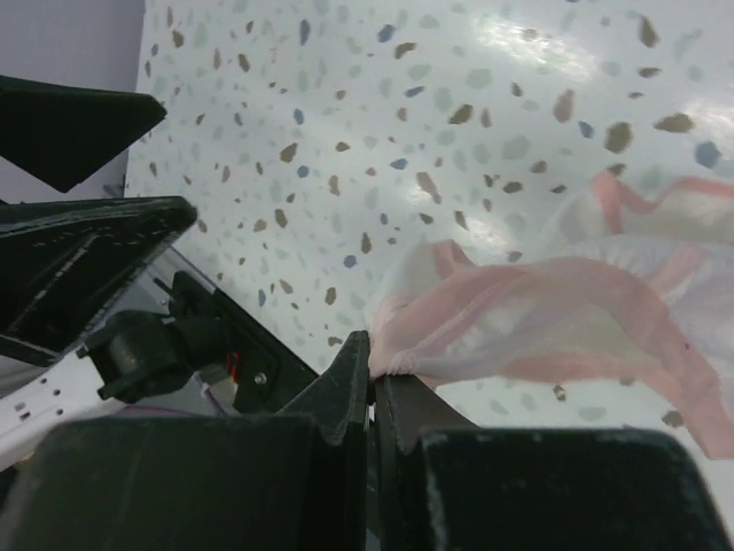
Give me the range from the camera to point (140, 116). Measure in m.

Maybe 0.240 m.

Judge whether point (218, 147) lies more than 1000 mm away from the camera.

No.

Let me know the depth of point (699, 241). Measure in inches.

It's roughly 10.5 in from the lens.

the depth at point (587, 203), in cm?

It's about 30.1 cm away.

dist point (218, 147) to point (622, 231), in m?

Roughly 0.412 m in a straight line.

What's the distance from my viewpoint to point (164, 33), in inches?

Around 20.2 in.

